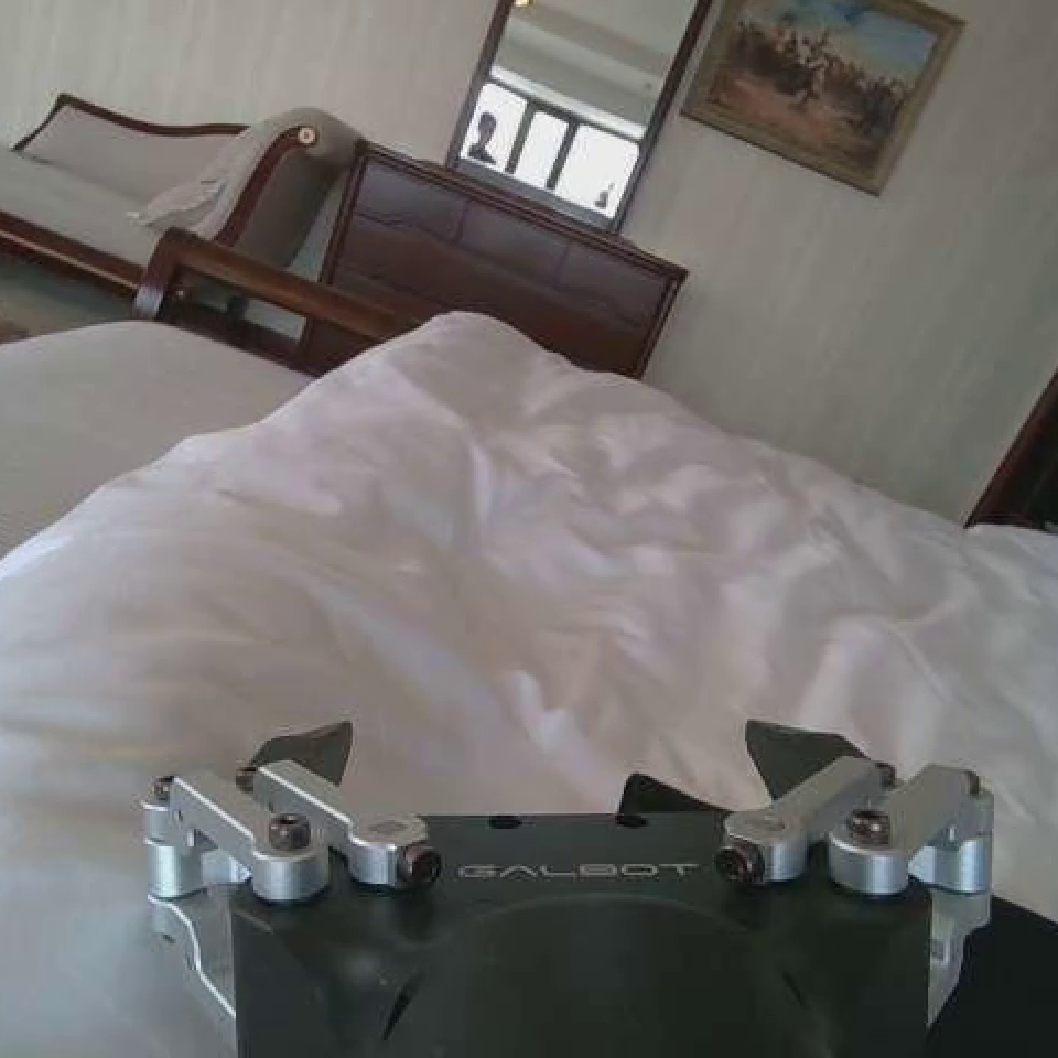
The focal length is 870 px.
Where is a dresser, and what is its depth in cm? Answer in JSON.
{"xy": [428, 241], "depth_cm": 284.7}
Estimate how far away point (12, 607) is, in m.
0.231
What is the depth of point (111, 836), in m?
0.165
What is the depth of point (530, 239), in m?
2.841
